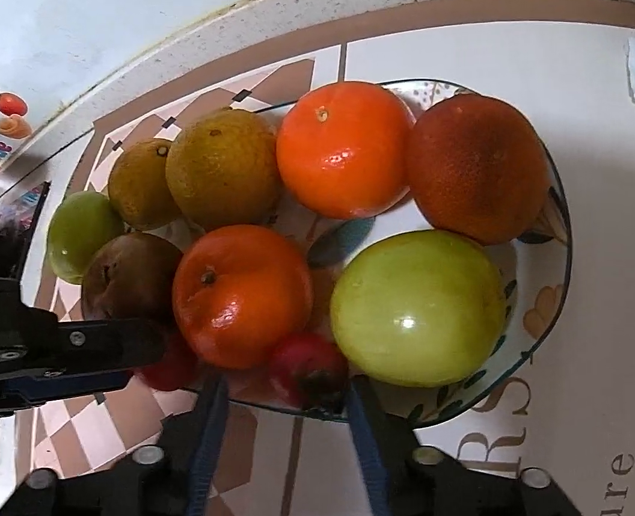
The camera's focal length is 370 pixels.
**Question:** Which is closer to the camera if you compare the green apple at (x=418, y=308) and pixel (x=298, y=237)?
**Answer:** The green apple at (x=418, y=308)

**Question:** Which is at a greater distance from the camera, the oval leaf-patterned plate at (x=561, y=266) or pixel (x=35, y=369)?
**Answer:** The oval leaf-patterned plate at (x=561, y=266)

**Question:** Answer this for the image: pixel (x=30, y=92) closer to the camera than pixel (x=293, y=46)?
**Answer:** No

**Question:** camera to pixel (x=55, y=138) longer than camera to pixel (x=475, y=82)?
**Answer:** Yes

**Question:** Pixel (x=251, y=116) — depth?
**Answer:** 166 mm

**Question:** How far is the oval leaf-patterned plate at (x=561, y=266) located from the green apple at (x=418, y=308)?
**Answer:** 60 mm

